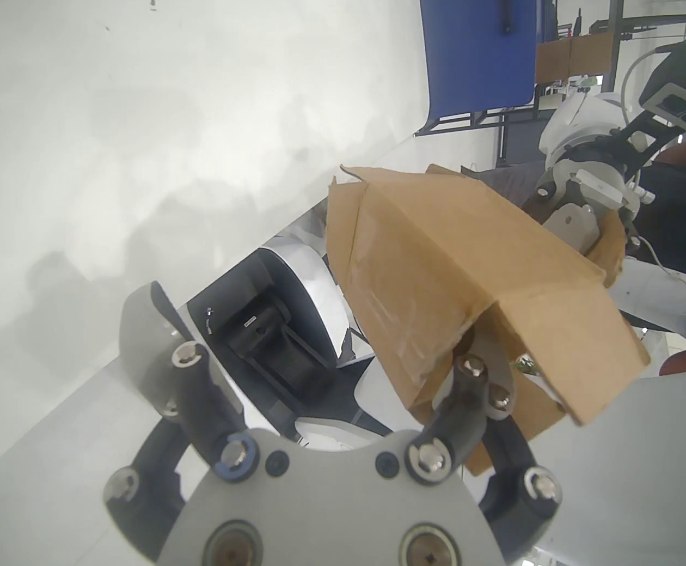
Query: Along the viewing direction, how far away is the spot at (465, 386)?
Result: Approximately 81 millimetres.
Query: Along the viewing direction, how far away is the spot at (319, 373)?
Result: Approximately 746 millimetres.
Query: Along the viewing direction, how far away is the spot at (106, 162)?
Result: Approximately 167 millimetres.
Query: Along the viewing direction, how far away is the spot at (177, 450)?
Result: Approximately 76 millimetres.
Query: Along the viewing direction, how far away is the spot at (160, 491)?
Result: Approximately 65 millimetres.
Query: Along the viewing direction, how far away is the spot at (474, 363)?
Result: Approximately 89 millimetres.
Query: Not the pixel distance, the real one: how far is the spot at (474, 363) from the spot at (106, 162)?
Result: Approximately 249 millimetres.
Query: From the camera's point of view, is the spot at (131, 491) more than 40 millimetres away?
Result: Yes.
